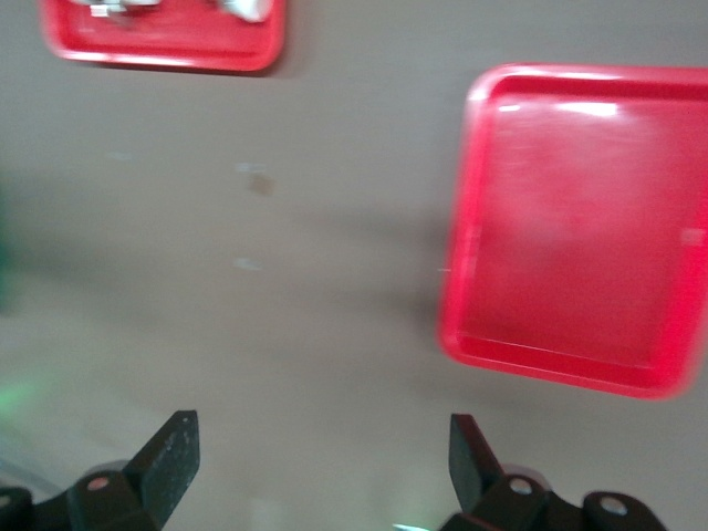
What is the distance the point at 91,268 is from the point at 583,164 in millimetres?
718

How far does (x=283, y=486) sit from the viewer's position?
0.69 metres

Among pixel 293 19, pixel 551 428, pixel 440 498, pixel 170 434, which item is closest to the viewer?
pixel 170 434

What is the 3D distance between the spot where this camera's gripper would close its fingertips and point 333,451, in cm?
53.0

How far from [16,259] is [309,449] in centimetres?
59.5

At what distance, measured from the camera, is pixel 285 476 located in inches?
26.96

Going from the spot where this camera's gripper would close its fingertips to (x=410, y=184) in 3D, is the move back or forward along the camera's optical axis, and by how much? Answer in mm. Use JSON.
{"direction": "forward", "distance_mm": 344}

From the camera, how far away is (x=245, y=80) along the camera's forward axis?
1.742 feet

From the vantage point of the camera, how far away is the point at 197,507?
764 mm

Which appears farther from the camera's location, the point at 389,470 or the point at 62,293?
the point at 62,293

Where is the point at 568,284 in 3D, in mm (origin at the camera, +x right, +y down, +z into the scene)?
(241, 20, 487)

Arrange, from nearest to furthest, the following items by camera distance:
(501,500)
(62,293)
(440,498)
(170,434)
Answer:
(501,500) → (170,434) → (440,498) → (62,293)

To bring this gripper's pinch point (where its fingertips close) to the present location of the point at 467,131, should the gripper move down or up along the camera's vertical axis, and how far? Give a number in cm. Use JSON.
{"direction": "up", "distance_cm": 20.4}

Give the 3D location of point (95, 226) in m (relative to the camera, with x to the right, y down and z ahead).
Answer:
(-0.406, -0.064, 0.660)

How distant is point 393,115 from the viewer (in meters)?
0.49

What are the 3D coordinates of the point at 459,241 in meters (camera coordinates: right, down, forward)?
(0.115, -0.029, 0.479)

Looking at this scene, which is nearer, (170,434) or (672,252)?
(170,434)

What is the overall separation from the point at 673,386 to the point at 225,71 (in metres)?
0.64

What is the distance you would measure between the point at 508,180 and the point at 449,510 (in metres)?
0.47

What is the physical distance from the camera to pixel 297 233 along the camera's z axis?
567 millimetres

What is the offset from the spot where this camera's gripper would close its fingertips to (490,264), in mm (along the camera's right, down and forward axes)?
(169, -62, 341)

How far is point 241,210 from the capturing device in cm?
58.1

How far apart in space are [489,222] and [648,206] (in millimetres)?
161

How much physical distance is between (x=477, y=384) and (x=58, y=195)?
687 mm

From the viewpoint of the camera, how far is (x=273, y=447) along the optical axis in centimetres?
67.5

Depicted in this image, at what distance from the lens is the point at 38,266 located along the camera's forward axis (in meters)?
0.72

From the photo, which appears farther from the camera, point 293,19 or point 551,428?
point 551,428
